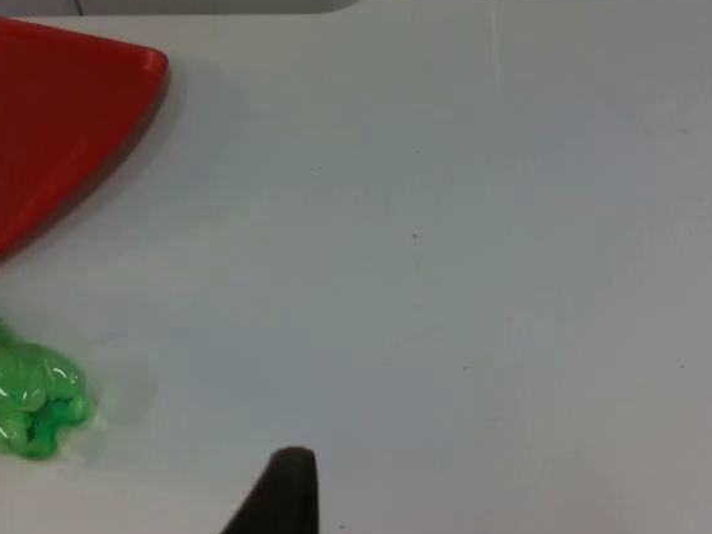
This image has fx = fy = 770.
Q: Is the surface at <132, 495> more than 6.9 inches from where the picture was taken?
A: Yes
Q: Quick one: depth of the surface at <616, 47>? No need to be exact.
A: About 26 inches
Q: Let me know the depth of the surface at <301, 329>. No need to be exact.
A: About 19 inches
